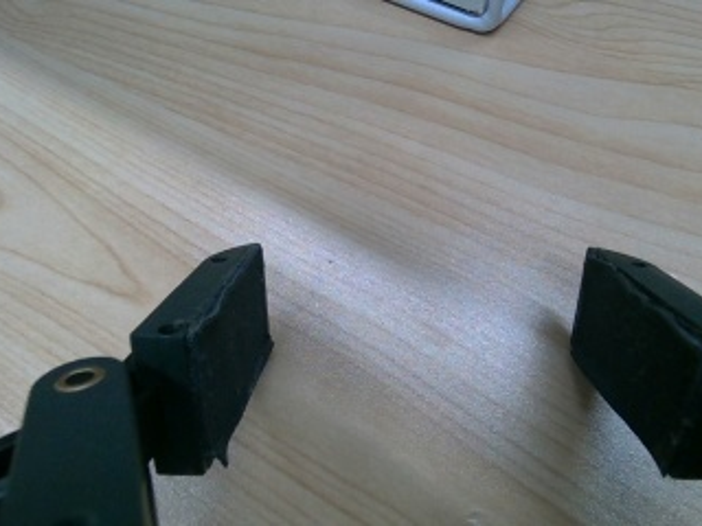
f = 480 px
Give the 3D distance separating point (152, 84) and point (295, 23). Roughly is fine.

2 inches

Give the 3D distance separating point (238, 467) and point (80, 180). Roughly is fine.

3 inches

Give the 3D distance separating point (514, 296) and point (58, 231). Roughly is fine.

4 inches

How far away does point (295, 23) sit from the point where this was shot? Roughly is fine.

6 inches

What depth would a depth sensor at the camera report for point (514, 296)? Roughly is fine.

4 inches

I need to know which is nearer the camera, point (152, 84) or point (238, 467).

Point (238, 467)

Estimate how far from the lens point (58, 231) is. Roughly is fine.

5 inches

